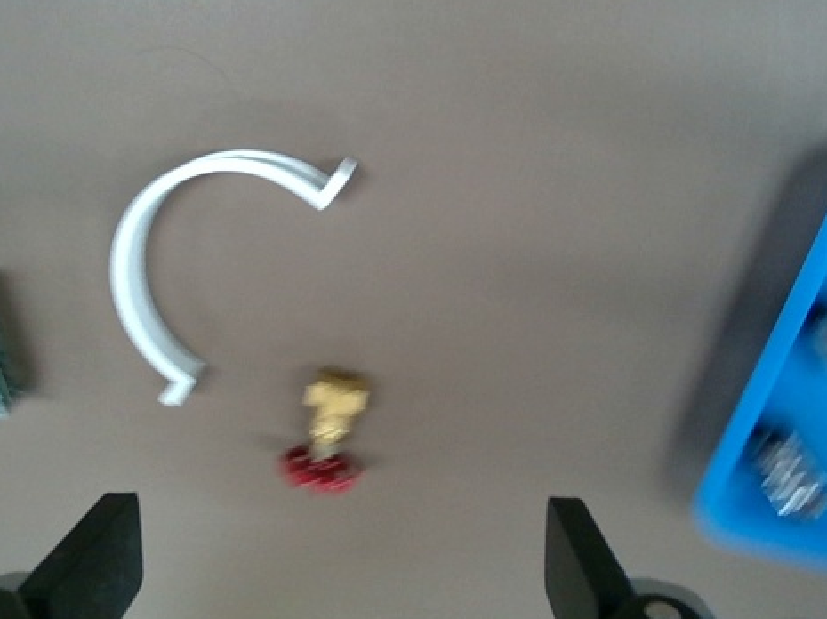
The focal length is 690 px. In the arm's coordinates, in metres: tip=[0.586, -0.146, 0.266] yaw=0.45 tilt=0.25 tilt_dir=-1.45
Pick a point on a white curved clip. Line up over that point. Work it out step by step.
White curved clip: at (130, 265)
Where the gripper would land: (404, 233)
Offset right in the picture: about -0.171 m
Offset up in the picture: about -0.018 m
Picture right, in the arm's axes = (cos(yaw), sin(yaw)) = (cos(0.45), sin(0.45)) = (0.900, 0.435)
Picture up, in the arm's axes = (-sin(yaw), cos(yaw)) = (-0.435, 0.900)
Move = offset right * picture right + offset up * picture up = -0.171 * (0.900, 0.435) + (-0.018) * (-0.435, 0.900) = (-0.146, -0.091) m
Target = tip + move = (0.586, -0.146) + (-0.146, -0.091) = (0.440, -0.237) m
Length of the move = sqrt((-0.146)^2 + (-0.091)^2) = 0.172 m
Already lined up (within 0.02 m)? 0.172 >= 0.02, so no
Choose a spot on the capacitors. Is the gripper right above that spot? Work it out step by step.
Capacitors: at (792, 472)
Where the gripper would land: (404, 233)
Offset right in the picture: about 0.241 m
Offset up in the picture: about -0.147 m
Picture right, in the arm's axes = (cos(yaw), sin(yaw)) = (cos(0.45), sin(0.45)) = (0.900, 0.435)
Picture up, in the arm's axes = (-sin(yaw), cos(yaw)) = (-0.435, 0.900)
Move = offset right * picture right + offset up * picture up = 0.241 * (0.900, 0.435) + (-0.147) * (-0.435, 0.900) = (0.281, -0.027) m
Target = tip + move = (0.586, -0.146) + (0.281, -0.027) = (0.867, -0.173) m
Length of the move = sqrt(0.281^2 + (-0.027)^2) = 0.282 m
Lined up (within 0.02 m)? 0.282 >= 0.02, so no
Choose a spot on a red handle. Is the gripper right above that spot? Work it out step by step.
Red handle: at (322, 470)
Where the gripper would land: (404, 233)
Offset right in the picture: about -0.054 m
Offset up in the picture: about -0.154 m
Picture right, in the arm's axes = (cos(yaw), sin(yaw)) = (cos(0.45), sin(0.45)) = (0.900, 0.435)
Picture up, in the arm's axes = (-sin(yaw), cos(yaw)) = (-0.435, 0.900)
Move = offset right * picture right + offset up * picture up = -0.054 * (0.900, 0.435) + (-0.154) * (-0.435, 0.900) = (0.018, -0.162) m
Target = tip + move = (0.586, -0.146) + (0.018, -0.162) = (0.604, -0.308) m
Length of the move = sqrt(0.018^2 + (-0.162)^2) = 0.163 m
Lined up (within 0.02 m)? 0.163 >= 0.02, so no
